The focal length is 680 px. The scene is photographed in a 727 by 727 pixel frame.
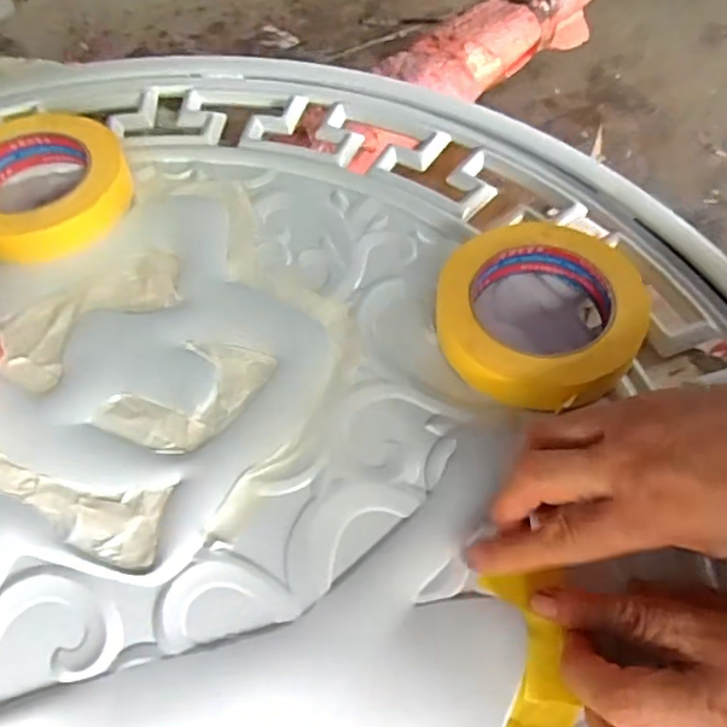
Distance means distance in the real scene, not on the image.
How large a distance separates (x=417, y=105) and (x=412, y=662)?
1.287 feet

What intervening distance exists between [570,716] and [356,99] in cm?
43.4

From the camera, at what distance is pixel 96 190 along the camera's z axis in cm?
45.1

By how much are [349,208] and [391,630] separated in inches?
10.94

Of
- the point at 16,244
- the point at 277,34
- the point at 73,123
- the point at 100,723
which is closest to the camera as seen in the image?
the point at 100,723

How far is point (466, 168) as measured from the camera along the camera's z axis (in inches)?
19.06

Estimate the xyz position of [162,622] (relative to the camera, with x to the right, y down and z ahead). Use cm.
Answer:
(-9.2, 11.9, 31.7)

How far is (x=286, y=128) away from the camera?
520mm

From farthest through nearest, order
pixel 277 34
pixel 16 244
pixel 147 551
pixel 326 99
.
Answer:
pixel 277 34
pixel 326 99
pixel 16 244
pixel 147 551

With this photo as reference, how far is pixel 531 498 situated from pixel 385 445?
0.303ft

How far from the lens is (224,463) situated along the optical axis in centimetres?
36.0

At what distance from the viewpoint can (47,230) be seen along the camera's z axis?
1.412 feet

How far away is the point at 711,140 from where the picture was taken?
1.94m

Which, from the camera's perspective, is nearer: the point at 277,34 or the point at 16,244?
the point at 16,244

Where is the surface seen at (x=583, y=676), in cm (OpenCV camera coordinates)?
(8.7, 12.3, 26.4)

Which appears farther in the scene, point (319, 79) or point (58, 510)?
point (319, 79)

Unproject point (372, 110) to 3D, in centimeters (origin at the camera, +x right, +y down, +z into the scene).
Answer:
(0.7, -19.1, 51.8)

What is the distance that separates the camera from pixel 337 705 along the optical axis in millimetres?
291

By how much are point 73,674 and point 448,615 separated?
17.0 cm

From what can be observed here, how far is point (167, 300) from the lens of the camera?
0.42m

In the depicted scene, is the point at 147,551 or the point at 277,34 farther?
the point at 277,34

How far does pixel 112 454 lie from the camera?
1.203 feet

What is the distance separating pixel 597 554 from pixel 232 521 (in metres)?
0.17
